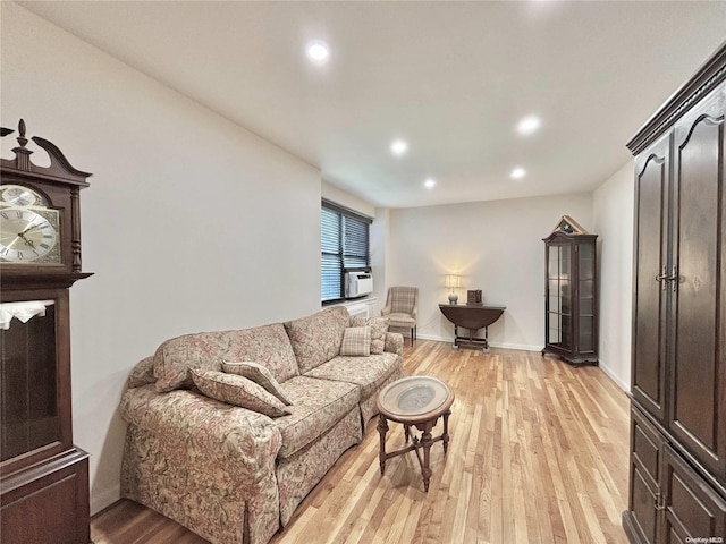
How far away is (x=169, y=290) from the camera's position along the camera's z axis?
2090mm

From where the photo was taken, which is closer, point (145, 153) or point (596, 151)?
point (145, 153)

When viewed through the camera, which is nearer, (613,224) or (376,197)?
(613,224)

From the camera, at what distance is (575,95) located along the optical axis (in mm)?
2068

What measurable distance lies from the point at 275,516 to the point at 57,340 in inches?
49.8

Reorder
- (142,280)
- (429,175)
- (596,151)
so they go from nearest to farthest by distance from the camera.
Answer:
(142,280) < (596,151) < (429,175)

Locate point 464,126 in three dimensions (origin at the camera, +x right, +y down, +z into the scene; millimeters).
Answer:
(818, -1175, 2533)

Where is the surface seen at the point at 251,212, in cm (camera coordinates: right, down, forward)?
(-97, -52, 273)

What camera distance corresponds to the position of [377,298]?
579 cm

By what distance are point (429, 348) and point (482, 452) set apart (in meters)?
3.00

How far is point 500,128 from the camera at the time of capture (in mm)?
2570

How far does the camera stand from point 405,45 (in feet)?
5.31

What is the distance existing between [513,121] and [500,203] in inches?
123

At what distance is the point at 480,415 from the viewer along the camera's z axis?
289 cm

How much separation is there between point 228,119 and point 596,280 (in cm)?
488

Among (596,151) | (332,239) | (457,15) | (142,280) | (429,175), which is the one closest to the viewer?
(457,15)

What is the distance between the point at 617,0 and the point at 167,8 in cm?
197

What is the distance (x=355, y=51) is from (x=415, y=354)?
13.8 ft

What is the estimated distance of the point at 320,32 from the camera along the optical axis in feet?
5.03

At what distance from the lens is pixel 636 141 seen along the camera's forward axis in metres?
1.53

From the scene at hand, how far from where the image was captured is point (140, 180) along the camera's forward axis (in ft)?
6.31

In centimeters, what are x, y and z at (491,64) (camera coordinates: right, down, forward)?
(72, -116, 176)

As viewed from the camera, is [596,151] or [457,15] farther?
[596,151]
